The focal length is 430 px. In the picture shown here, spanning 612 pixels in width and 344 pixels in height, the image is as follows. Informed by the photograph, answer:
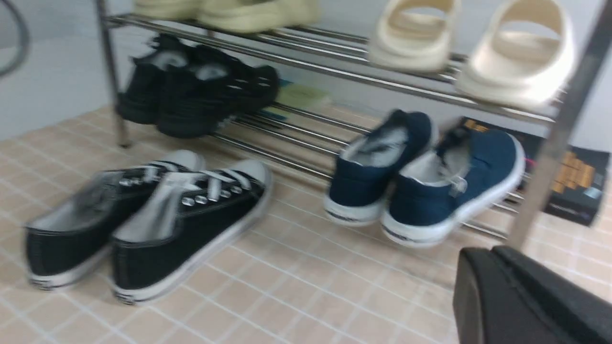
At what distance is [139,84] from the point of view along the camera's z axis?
633 millimetres

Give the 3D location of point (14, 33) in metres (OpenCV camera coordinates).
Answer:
(-0.863, -0.420, 1.244)

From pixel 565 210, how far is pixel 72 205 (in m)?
0.648

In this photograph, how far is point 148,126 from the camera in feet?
2.912

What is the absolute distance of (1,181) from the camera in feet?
2.303

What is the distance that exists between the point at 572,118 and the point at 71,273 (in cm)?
51.7

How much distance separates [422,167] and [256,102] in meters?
0.318

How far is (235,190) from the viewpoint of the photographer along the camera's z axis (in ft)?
1.764

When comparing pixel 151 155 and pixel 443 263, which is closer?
pixel 443 263

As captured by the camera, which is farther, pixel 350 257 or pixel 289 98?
pixel 289 98

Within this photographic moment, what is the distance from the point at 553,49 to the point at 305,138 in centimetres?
47.2

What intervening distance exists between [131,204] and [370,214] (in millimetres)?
278

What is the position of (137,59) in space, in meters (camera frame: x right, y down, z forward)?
(-0.265, -0.181, 0.651)

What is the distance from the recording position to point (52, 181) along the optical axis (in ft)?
2.307

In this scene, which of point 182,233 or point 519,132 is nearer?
point 182,233

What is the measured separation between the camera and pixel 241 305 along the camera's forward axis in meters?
0.478

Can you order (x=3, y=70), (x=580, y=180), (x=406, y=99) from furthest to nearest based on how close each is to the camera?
(x=3, y=70) > (x=406, y=99) > (x=580, y=180)

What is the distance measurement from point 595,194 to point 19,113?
109.5 cm

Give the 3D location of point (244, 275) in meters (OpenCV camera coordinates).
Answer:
(-0.085, 0.114, 0.517)

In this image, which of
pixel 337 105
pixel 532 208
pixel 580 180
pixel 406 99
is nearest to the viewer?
pixel 532 208

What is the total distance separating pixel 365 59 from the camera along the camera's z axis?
21.85 inches

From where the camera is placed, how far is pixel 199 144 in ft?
2.667

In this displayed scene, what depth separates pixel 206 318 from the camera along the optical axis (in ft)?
1.514
